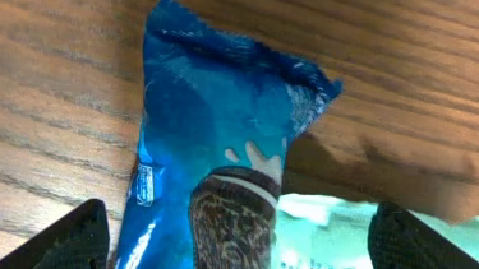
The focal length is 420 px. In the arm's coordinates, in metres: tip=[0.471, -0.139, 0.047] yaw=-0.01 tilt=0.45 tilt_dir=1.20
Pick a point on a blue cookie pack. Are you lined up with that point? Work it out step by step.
Blue cookie pack: pixel (238, 96)
Where the gripper would land: (226, 209)
Error right in the picture ≈ 0.004 m
Error up in the picture ≈ 0.028 m
Picture right, in the arm's axes = (cos(yaw), sin(yaw)) = (cos(-0.01), sin(-0.01)) = (1.000, -0.010)
Picture up, in the arm's axes = (-sin(yaw), cos(yaw)) = (0.010, 1.000)
Move = error right * picture right + error up * picture up = 0.004 * (1.000, -0.010) + 0.028 * (0.010, 1.000) = (0.004, 0.028) m
New position = tip + move = (0.471, -0.139) + (0.004, 0.028) = (0.475, -0.111) m
Distance to move = sqrt(0.004^2 + 0.028^2) = 0.028 m
Lined up (within 0.02 m)? 0.028 >= 0.02, so no
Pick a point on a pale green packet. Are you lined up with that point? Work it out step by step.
Pale green packet: pixel (319, 256)
Where the gripper would land: (226, 209)
Error right in the picture ≈ 0.028 m
Error up in the picture ≈ -0.017 m
Picture right, in the arm's axes = (cos(yaw), sin(yaw)) = (cos(-0.01), sin(-0.01)) = (1.000, -0.010)
Picture up, in the arm's axes = (-sin(yaw), cos(yaw)) = (0.010, 1.000)
Move = error right * picture right + error up * picture up = 0.028 * (1.000, -0.010) + (-0.017) * (0.010, 1.000) = (0.028, -0.017) m
New position = tip + move = (0.471, -0.139) + (0.028, -0.017) = (0.499, -0.156) m
Distance to move = sqrt(0.028^2 + (-0.017)^2) = 0.033 m
Lined up (within 0.02 m)? 0.033 >= 0.02, so no
